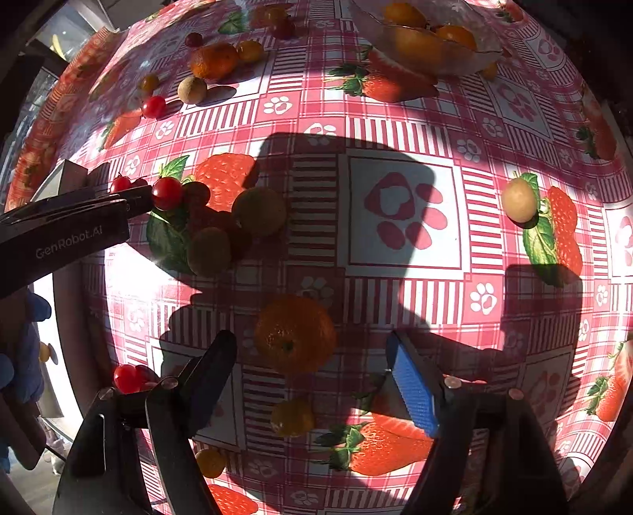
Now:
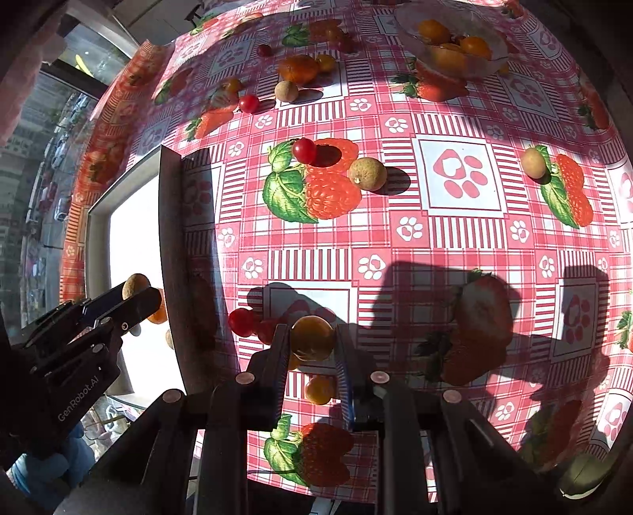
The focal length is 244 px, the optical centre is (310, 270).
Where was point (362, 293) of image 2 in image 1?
[246, 372]
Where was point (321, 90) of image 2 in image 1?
[236, 87]
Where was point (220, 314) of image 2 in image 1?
[113, 362]
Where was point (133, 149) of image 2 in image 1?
[61, 153]
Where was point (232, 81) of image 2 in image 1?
[149, 78]
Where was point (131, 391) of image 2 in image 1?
[61, 414]
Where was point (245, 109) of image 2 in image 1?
[149, 113]
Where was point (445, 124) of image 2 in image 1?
[394, 135]
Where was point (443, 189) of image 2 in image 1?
[374, 235]
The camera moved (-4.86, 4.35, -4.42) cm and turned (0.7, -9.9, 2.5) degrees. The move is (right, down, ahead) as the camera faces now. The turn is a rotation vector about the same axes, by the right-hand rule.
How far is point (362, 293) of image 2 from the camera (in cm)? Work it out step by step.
In image 1: (246, 372)
Lens distortion: too large to triangulate
Estimated depth ≈ 17.4 cm
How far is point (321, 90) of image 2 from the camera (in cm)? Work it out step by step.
In image 1: (236, 87)
Lens distortion: too large to triangulate
Estimated depth ≈ 19.6 cm
